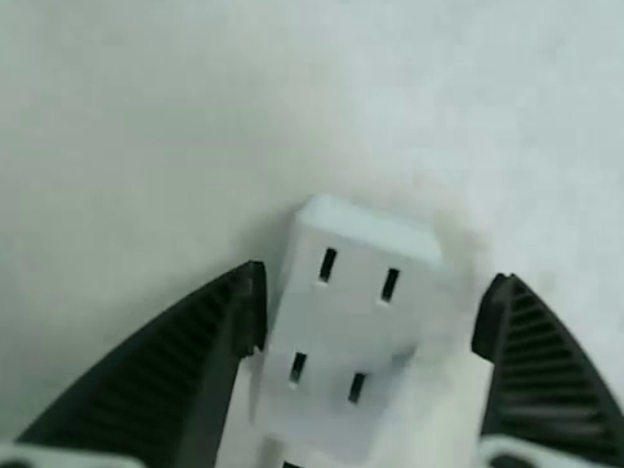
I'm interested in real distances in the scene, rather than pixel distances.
[request] So how far is pixel (239,90) from pixel (562,110)?
[reply] About 7.3 cm.
[request] What's the camera's distance to pixel (562,110)?
[reply] About 12.9 cm.
[request] Distance of pixel (237,286) relative to pixel (334,57)?
[reply] About 5.7 cm.
[request] how far away is pixel (237,286) from the camera in this shot
[reply] About 12.0 cm.
[request] What's the camera's distance to pixel (52,329)?
[reply] About 14.7 cm.
[request] Is pixel (166,317) or pixel (585,308) the nearer one?
[reply] Pixel (166,317).
